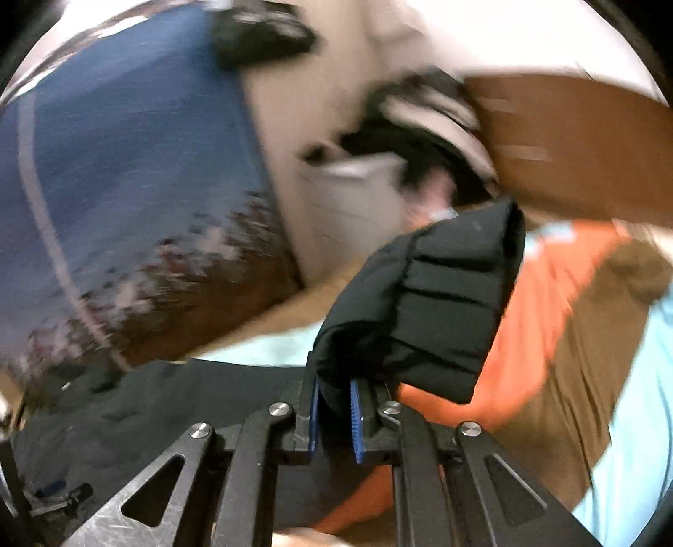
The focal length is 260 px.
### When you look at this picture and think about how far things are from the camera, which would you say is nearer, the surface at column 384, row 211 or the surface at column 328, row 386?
The surface at column 328, row 386.

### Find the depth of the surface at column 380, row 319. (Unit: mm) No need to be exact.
90 mm.

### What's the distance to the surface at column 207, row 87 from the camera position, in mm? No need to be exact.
587 mm.

